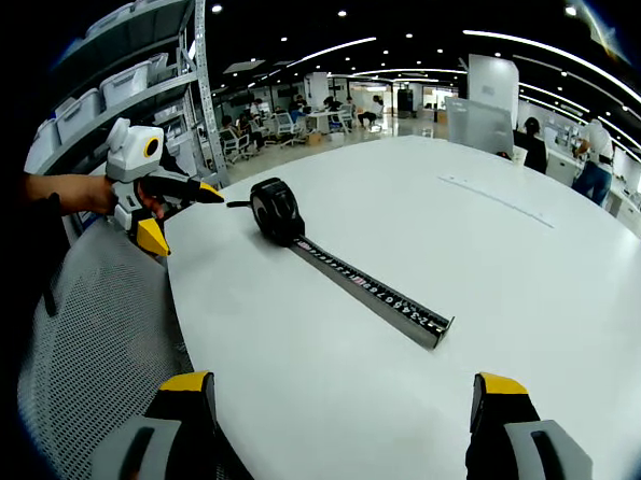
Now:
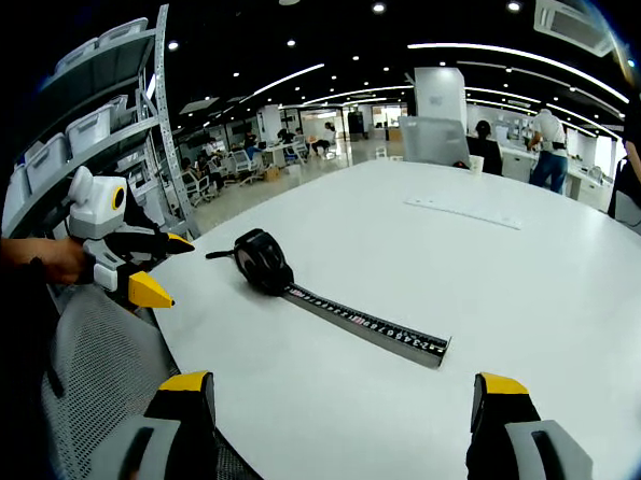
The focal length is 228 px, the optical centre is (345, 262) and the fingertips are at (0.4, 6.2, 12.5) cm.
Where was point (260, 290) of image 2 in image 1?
[270, 239]
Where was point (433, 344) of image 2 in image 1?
[433, 321]
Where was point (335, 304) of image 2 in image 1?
[339, 261]
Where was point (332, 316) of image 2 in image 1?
[334, 274]
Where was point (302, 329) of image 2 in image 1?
[303, 284]
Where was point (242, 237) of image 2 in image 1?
[259, 184]
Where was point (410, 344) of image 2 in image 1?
[408, 317]
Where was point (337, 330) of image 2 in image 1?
[337, 289]
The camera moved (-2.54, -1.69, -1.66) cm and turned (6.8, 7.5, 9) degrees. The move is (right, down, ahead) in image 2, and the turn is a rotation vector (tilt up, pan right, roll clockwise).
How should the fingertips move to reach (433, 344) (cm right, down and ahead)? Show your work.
Same point in image 1: (433, 321)
Lens distortion: too large to triangulate
Depth by eye ≈ 20.4 cm
Right of the camera ≈ 8.7 cm
Down from the camera ≈ 8.1 cm
From the fingertips = (right, down, depth) - fingertips = (8.7, 8.1, 20.4) - (0.4, 6.2, 12.5) = (8.3, 1.9, 7.9) cm
Is that point where the fingertips would close? no
